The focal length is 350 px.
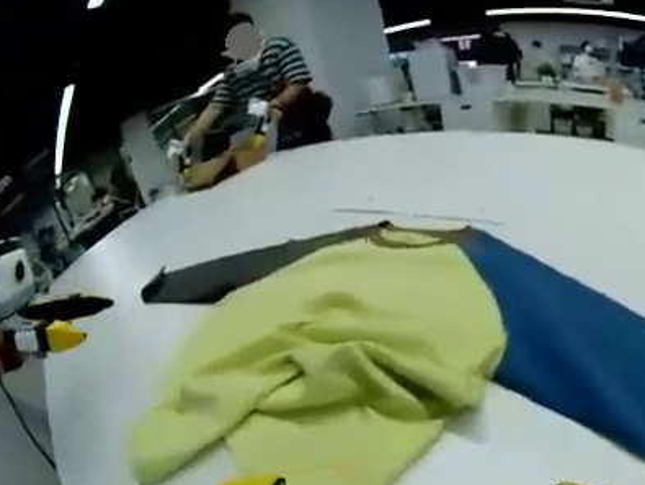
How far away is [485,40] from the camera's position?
3849 mm

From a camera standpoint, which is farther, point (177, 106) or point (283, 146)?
point (177, 106)

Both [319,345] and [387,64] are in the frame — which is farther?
[387,64]

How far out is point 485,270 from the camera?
299 mm

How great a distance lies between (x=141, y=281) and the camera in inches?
24.78

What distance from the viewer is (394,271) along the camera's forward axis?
0.337 meters

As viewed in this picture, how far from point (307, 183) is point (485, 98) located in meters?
1.782

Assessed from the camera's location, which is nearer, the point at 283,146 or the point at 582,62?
the point at 283,146

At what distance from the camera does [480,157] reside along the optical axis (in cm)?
65.3

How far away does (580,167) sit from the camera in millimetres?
501

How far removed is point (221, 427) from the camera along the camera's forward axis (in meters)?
0.230

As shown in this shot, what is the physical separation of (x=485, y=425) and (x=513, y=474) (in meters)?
0.039

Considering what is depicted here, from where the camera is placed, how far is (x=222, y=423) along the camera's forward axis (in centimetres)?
23.2

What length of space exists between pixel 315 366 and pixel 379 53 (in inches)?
143.78

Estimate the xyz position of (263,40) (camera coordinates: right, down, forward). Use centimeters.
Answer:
(-34.8, -100.8, 149.8)

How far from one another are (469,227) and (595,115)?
452.2 cm

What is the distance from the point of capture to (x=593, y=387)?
0.499 feet

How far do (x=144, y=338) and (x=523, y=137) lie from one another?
2.969 feet

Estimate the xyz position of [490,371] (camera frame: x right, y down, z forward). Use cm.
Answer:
(10.9, 8.3, 19.5)

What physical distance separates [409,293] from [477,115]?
7.169 ft

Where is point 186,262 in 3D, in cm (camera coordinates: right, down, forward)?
(-25.2, 2.4, 60.9)

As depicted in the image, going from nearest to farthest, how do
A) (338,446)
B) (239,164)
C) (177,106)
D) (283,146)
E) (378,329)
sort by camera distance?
(338,446) < (378,329) < (239,164) < (283,146) < (177,106)

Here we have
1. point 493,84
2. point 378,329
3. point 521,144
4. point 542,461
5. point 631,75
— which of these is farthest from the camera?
point 631,75
